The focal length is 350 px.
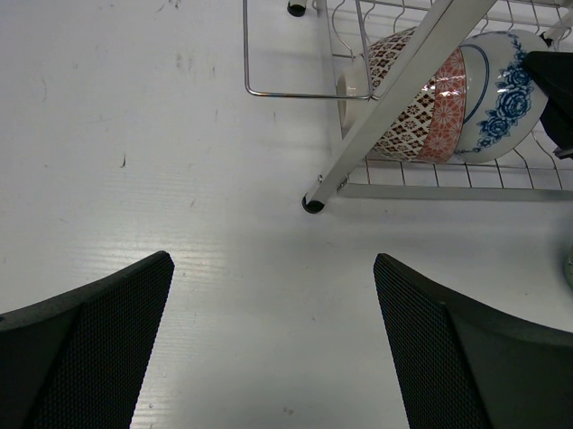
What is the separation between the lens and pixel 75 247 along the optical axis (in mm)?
317

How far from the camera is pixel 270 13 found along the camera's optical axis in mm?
437

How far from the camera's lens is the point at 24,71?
35.7 centimetres

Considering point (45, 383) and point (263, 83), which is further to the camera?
point (263, 83)

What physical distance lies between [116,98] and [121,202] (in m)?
0.115

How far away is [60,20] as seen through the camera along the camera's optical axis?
1.251ft

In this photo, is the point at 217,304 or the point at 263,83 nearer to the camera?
the point at 217,304

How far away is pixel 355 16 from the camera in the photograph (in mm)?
460

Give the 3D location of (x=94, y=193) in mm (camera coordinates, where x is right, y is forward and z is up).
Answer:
(-183, 334, 20)

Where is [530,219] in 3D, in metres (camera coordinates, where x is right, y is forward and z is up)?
(0.291, 0.418, -0.006)

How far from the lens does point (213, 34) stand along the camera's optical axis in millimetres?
411

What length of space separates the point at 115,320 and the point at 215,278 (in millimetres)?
233

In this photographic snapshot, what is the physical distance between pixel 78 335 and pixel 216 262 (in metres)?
0.254

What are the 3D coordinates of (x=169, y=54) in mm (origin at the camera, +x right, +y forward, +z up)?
(-131, 393, 179)

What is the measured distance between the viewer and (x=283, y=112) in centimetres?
39.8

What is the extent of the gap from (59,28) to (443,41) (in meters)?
0.405

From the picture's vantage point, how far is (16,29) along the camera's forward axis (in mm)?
368

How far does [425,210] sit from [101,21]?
0.419 m

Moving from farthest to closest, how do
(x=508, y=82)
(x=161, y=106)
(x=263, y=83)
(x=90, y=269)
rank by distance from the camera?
(x=263, y=83)
(x=161, y=106)
(x=90, y=269)
(x=508, y=82)

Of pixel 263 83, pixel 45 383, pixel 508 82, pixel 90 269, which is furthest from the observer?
pixel 263 83

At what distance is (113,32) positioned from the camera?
1.273 feet

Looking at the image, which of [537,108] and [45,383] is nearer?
[45,383]

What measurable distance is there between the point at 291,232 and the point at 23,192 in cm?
25.3
